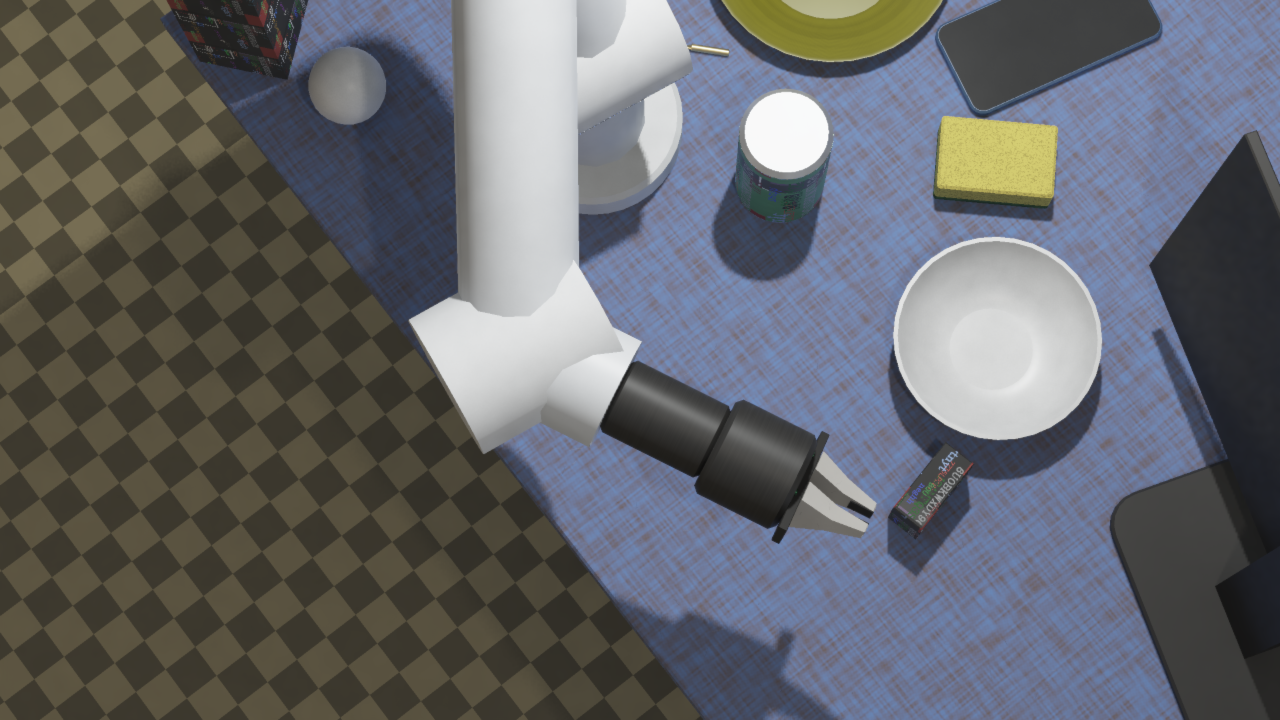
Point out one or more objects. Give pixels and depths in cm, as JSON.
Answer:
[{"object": "bowl", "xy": [997, 338], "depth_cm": 188.1}, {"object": "box", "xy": [930, 490], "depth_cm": 181.5}]

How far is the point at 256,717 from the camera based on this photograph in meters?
2.76

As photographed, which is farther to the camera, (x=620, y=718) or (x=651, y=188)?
(x=620, y=718)

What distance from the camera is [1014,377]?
1874mm

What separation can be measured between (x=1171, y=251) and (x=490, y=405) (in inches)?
19.01

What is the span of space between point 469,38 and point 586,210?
332 millimetres

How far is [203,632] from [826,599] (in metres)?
1.12

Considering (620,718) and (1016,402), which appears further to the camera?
(620,718)

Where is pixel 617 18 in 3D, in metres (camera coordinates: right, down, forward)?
(-0.015, -0.223, 1.683)

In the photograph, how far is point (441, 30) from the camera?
1940 millimetres

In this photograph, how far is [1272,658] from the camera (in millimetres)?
1823

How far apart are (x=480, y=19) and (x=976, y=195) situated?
0.47 m

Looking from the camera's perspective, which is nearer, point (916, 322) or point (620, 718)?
point (916, 322)

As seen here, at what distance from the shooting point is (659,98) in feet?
6.20

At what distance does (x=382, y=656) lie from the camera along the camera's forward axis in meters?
2.77

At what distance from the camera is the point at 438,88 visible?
193.1 centimetres

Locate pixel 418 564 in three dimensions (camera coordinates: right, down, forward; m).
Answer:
(-0.240, 0.222, 2.792)

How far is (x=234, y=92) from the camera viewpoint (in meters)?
1.93
